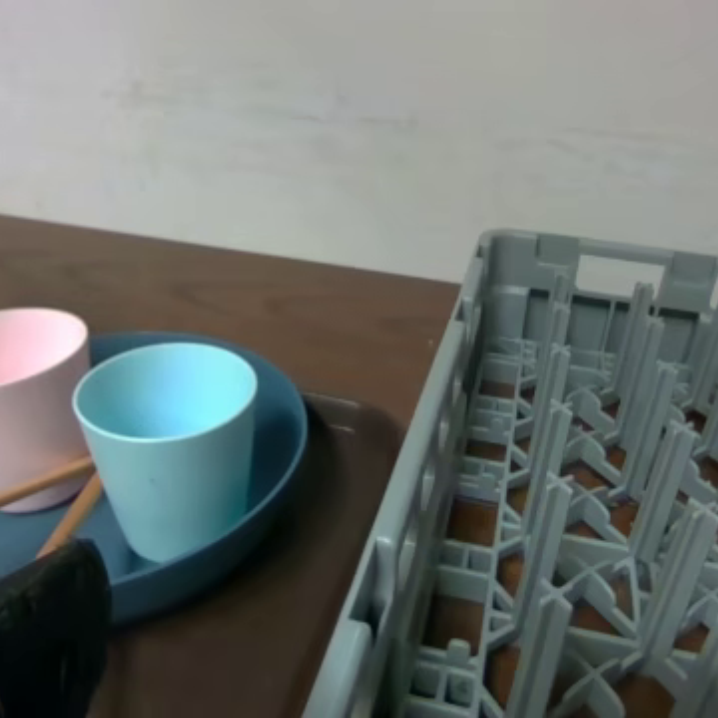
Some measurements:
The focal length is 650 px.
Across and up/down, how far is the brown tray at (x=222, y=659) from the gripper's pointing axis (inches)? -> Move 3.1 inches to the left and 6.1 inches down.
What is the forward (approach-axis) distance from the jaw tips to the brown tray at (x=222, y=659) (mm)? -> Something like 119 millimeters.
